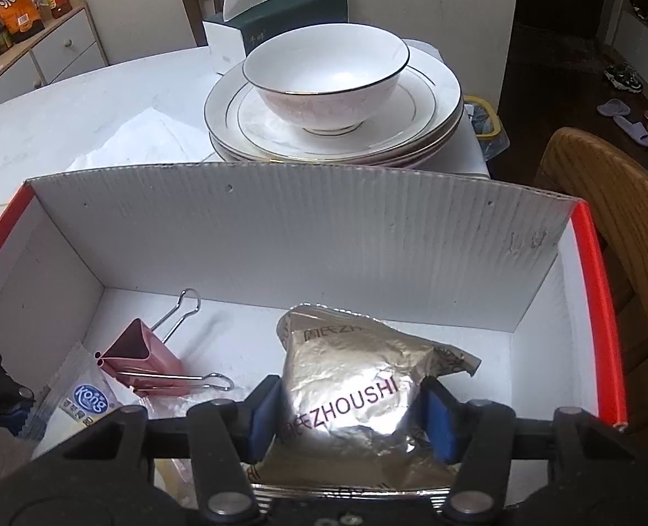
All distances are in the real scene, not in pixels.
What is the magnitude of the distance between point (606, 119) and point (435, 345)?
206.4 centimetres

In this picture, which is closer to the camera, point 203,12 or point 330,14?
point 330,14

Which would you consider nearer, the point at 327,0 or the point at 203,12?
the point at 327,0

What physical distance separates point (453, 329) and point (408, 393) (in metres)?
0.11

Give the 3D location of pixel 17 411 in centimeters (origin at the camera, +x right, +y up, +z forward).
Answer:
(-13.2, -5.9, 13.0)

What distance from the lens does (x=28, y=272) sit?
193mm

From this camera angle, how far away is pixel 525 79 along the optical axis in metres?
1.77

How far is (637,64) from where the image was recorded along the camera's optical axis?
1.74 meters

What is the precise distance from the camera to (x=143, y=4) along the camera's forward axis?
0.99m

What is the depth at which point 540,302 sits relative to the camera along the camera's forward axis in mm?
173

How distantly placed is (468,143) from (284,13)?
0.776ft

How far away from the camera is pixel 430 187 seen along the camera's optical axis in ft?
0.49

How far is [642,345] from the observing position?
258 mm

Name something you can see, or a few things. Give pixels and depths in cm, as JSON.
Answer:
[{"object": "cake packet", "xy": [85, 408], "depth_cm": 14.5}, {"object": "tissue box", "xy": [279, 23], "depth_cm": 37.8}, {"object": "binder clip", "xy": [143, 359], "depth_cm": 17.8}, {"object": "bowl", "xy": [328, 73], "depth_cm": 29.3}]

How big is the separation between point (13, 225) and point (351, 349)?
193mm

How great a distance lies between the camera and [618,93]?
1690mm

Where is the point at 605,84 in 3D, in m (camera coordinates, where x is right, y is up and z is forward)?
(1.541, 1.037, 1.747)

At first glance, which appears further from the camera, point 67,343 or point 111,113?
point 111,113
